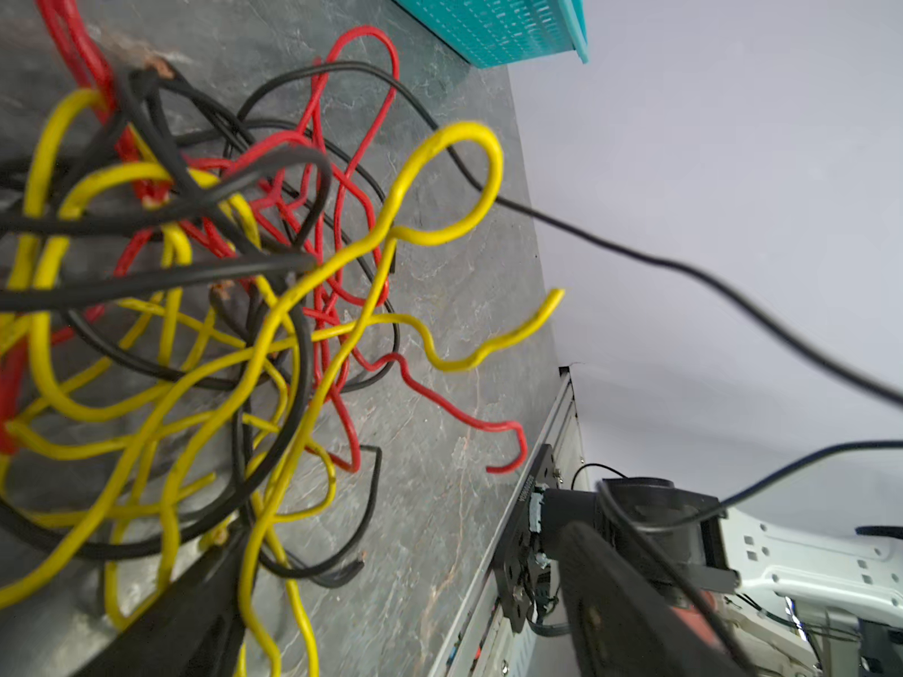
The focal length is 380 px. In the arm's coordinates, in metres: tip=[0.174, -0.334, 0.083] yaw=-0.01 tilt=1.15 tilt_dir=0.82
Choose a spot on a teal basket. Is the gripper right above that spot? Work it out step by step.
Teal basket: pixel (496, 31)
Where the gripper would land: (225, 525)
Offset right in the picture ≈ 0.158 m
Offset up in the picture ≈ 0.334 m
Picture right, in the arm's axes = (cos(yaw), sin(yaw)) = (cos(-0.01), sin(-0.01)) = (1.000, -0.010)
Picture up, in the arm's axes = (-sin(yaw), cos(yaw)) = (0.010, 1.000)
Move = offset right * picture right + offset up * picture up = 0.158 * (1.000, -0.010) + 0.334 * (0.010, 1.000) = (0.161, 0.332) m
Goal = tip + move = (0.174, -0.334) + (0.161, 0.332) = (0.335, -0.002) m
Distance to move = sqrt(0.161^2 + 0.332^2) = 0.369 m
Lined up (within 0.02 m)? 0.369 >= 0.02, so no
